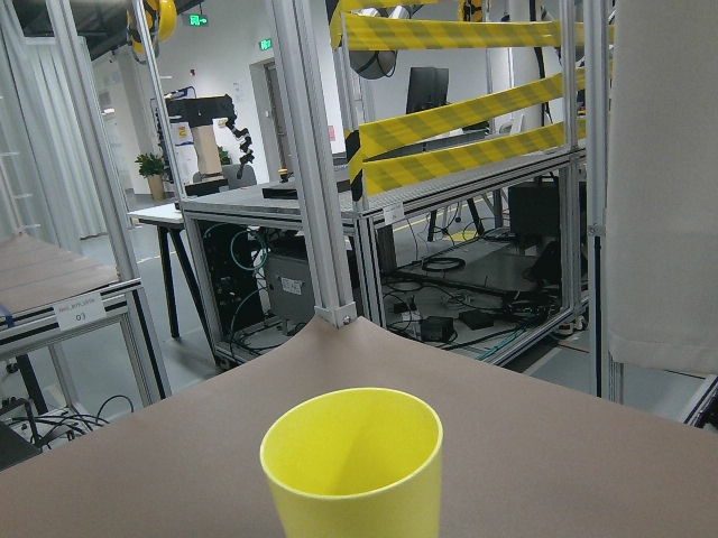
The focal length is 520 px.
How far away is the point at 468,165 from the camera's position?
5.749 ft

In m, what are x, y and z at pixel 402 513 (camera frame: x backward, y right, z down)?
(-0.195, 0.016, 0.091)

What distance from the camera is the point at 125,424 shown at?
444 millimetres

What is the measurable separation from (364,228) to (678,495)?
1.174m

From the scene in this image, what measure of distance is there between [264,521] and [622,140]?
0.796 m

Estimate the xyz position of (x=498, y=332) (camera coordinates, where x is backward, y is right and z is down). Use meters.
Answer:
(-2.219, 0.594, 0.261)

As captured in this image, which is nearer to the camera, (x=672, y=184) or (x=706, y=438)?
(x=706, y=438)

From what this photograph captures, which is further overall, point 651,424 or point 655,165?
point 655,165

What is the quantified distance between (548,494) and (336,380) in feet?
0.688

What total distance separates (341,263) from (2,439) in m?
1.392

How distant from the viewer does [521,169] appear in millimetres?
1916

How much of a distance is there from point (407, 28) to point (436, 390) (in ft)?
4.328

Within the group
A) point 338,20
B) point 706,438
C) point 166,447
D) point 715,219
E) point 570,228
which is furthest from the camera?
point 570,228

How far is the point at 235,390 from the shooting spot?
18.64 inches

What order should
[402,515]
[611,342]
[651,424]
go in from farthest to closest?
[611,342]
[651,424]
[402,515]

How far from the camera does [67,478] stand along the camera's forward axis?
1.257 ft

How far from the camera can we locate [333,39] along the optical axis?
130.7cm

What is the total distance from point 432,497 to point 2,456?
1.534 metres

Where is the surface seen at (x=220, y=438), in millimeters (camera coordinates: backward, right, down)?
(-406, -108, 131)

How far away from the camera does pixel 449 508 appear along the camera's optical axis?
304 millimetres

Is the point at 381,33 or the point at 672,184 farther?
the point at 381,33

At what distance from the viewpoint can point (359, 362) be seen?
19.17 inches

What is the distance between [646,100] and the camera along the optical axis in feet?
2.641
